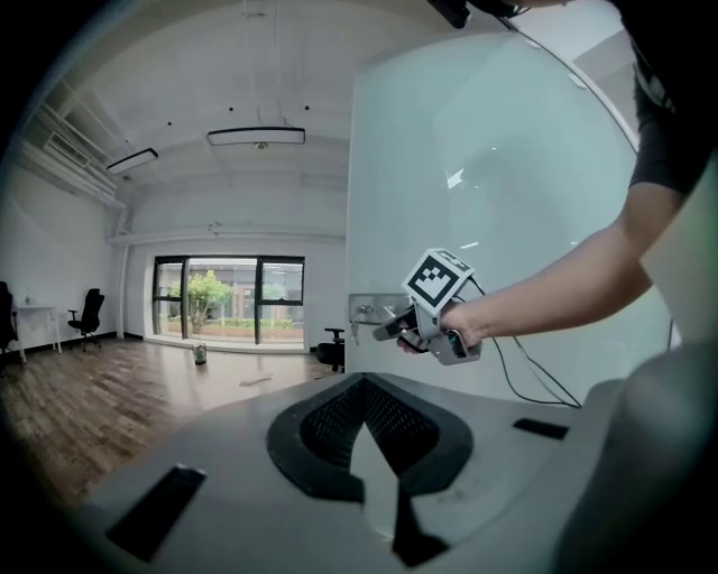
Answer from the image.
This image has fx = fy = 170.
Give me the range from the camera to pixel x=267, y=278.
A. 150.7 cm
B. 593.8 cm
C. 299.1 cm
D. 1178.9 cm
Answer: C
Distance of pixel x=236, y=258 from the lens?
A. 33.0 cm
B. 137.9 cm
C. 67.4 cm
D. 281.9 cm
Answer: D
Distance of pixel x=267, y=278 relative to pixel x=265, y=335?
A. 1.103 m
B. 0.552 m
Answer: A
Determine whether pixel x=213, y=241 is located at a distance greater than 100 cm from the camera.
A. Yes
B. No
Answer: A
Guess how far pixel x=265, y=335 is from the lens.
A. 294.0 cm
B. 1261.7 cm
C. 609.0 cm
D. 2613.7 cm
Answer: A
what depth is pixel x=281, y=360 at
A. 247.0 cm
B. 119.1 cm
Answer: A
